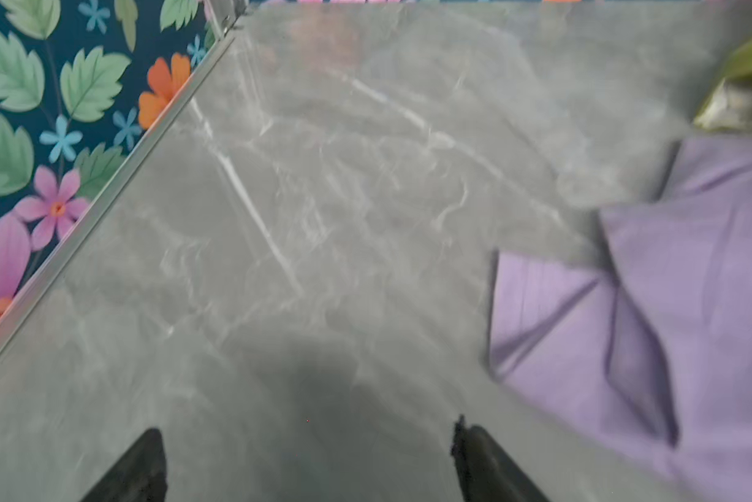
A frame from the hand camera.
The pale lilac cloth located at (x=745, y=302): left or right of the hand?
Right, judging by the image.
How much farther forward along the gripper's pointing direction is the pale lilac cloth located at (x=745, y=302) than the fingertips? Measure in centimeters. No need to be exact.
Roughly 6cm ahead of the tips.
